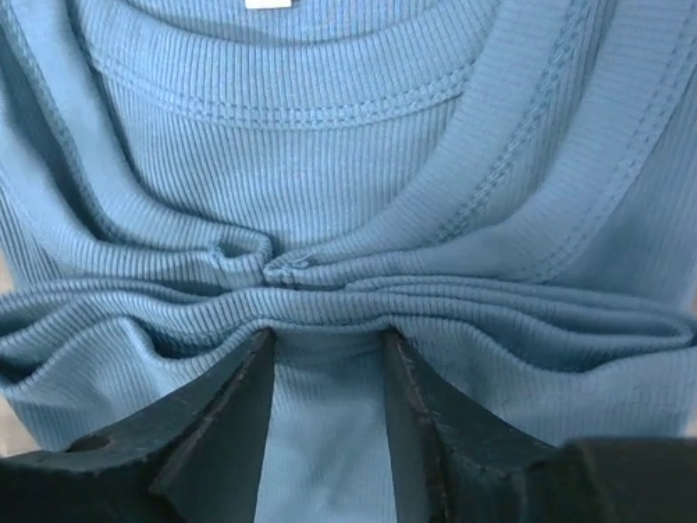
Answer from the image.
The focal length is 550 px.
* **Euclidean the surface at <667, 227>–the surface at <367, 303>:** 3in.
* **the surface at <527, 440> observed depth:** 3in.
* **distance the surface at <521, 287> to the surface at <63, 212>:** 5in.
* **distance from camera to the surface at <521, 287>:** 5in.
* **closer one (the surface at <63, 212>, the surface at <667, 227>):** The surface at <667, 227>.
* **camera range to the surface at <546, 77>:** 5in.
